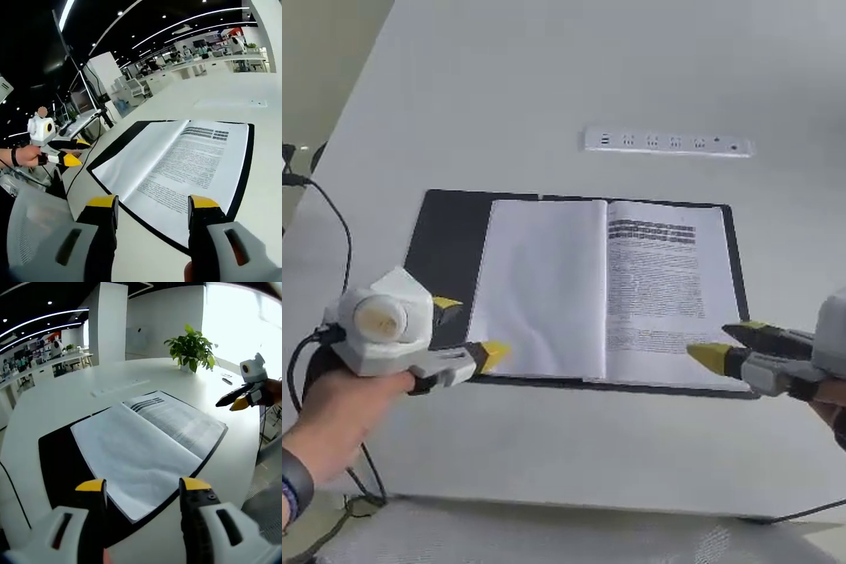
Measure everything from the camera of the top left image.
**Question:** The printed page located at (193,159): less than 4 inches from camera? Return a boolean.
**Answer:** False

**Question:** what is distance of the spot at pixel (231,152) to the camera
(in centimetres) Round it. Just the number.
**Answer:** 20

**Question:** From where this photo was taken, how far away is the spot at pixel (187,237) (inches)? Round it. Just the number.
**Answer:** 5

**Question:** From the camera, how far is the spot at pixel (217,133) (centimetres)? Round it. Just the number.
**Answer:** 26

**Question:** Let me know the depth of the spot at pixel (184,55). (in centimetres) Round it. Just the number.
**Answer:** 416

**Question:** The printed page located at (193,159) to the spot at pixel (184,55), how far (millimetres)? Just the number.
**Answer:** 5668

